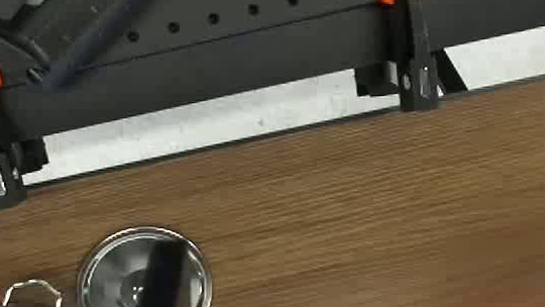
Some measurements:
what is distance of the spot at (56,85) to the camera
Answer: 47.7 cm from the camera.
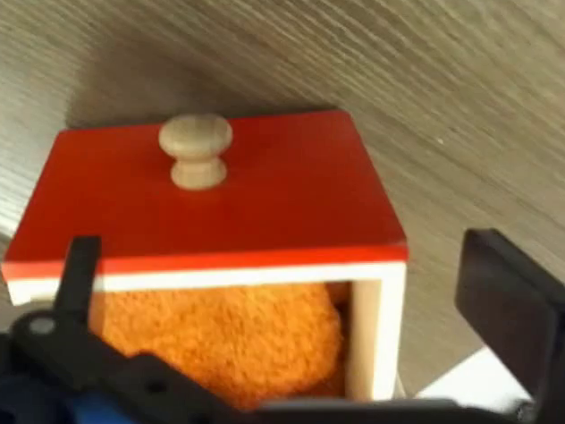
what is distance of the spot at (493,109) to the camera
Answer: 26.9 cm from the camera.
